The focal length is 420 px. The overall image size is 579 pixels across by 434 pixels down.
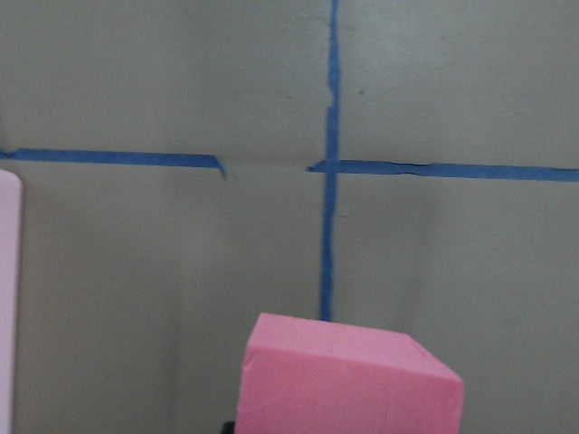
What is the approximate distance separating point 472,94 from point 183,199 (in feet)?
0.775

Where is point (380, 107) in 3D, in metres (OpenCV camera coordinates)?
(0.069, -0.083, 0.320)

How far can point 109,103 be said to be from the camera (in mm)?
339

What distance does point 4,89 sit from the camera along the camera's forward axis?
0.347m

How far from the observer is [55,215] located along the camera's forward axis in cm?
34.0

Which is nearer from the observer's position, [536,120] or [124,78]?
[536,120]

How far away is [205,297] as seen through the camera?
32.8cm

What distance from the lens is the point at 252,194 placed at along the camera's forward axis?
12.87 inches

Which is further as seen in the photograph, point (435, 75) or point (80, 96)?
point (80, 96)

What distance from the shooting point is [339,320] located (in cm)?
31.9

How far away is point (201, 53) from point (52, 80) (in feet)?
0.416

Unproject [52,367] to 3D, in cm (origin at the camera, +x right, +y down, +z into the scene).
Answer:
(-19.2, 12.3, 33.7)

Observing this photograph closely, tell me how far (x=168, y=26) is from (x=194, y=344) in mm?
254

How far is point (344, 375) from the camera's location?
0.389 feet

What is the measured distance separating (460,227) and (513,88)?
0.111 metres

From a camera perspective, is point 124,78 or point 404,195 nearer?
point 404,195

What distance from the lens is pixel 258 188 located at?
12.86 inches

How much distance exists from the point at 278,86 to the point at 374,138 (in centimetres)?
8.6

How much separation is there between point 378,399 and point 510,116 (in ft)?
0.887

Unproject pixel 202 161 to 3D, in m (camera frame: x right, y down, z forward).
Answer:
(-0.070, -0.043, 0.331)

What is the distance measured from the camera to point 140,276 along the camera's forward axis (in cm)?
33.3
